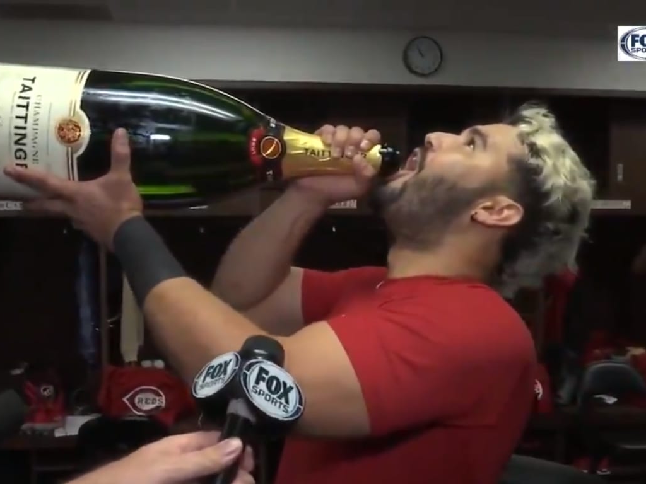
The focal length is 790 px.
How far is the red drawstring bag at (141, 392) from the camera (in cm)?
299.2
